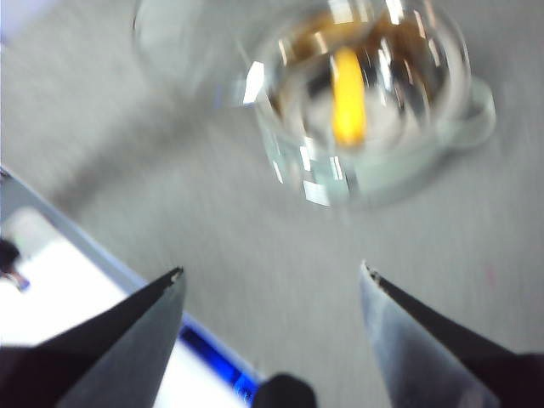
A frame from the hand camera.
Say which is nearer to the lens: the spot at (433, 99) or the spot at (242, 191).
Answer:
the spot at (433, 99)
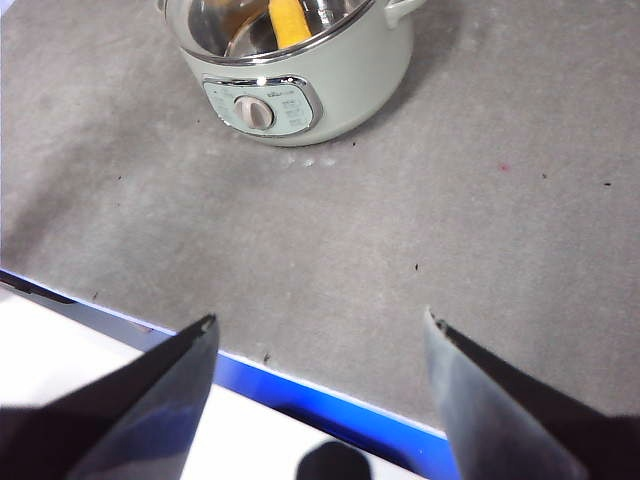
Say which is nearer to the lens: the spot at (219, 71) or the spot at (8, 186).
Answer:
the spot at (219, 71)
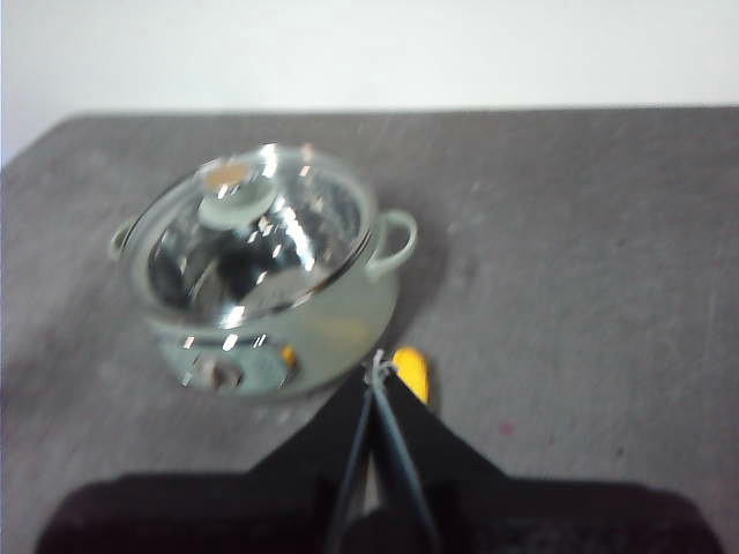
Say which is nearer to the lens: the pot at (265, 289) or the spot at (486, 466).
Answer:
the spot at (486, 466)
